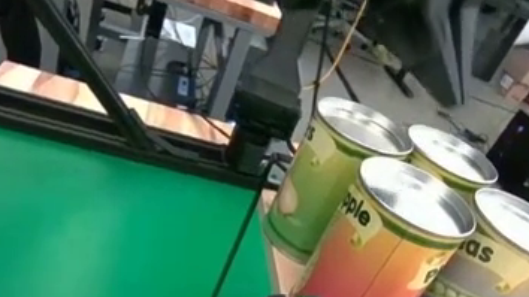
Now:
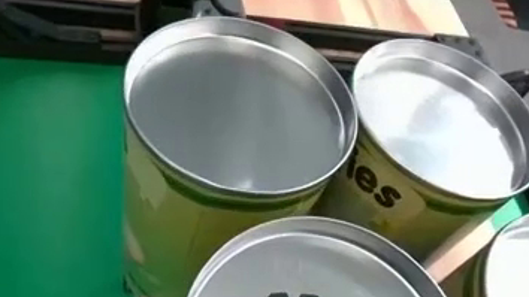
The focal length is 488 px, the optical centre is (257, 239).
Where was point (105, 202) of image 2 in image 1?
[196, 253]
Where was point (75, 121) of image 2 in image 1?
[177, 203]
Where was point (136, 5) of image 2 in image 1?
[223, 145]
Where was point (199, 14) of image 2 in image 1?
[270, 150]
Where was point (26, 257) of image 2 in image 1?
[142, 274]
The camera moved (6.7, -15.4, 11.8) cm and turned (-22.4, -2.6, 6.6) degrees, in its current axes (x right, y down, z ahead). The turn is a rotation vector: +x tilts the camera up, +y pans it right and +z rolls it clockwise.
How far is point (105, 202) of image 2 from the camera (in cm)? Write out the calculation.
Match in image 1: (196, 253)
Lens distortion: small
Without the rotation = (196, 253) rotated by (22.4, 2.6, -6.6) degrees = (206, 61)
Parallax in y = 61 − 202 = -141 px
Pixels from centre = 61 − 239 = -178 px
Depth = (focal length × move down − pixels from centre × move ahead) ÷ parallax = (488 × (-15.4) − (-178) × 11.8) ÷ (-141) = (-7515.2 − (-2100.4)) ÷ (-141) = -5414.8 ÷ (-141) = 38.4 cm
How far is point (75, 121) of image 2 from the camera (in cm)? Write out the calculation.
Match in image 1: (177, 203)
Lens distortion: small
Without the rotation = (177, 203) rotated by (22.4, 2.6, -6.6) degrees = (176, 6)
Parallax in y = 6 − 121 = -115 px
Pixels from centre = 6 − 239 = -233 px
Depth = (focal length × move down − pixels from centre × move ahead) ÷ parallax = (488 × (-15.4) − (-233) × 11.8) ÷ (-115) = (-7515.2 − (-2749.4)) ÷ (-115) = -4765.8 ÷ (-115) = 41.4 cm
